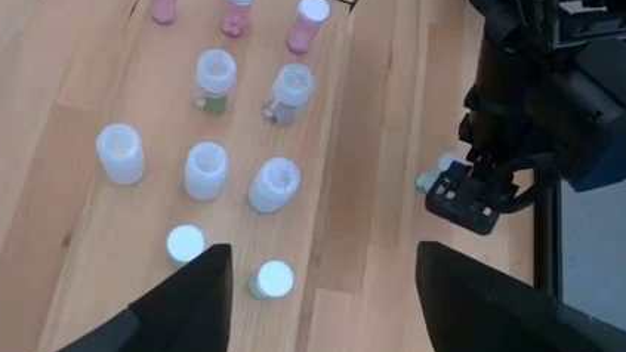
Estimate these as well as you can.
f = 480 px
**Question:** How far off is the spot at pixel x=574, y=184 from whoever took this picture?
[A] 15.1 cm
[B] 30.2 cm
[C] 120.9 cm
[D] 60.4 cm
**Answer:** [B] 30.2 cm

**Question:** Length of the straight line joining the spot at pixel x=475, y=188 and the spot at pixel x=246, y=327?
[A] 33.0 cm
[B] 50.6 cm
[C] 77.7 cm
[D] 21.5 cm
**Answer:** [D] 21.5 cm

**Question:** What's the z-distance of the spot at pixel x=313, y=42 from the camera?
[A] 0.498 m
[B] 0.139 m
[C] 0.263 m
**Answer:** [A] 0.498 m

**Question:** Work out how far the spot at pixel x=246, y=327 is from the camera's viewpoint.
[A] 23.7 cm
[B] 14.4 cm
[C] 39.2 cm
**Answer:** [C] 39.2 cm

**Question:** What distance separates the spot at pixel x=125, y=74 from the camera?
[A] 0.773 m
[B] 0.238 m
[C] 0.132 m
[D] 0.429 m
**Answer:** [D] 0.429 m

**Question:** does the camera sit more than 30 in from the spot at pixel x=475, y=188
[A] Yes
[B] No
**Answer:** [B] No

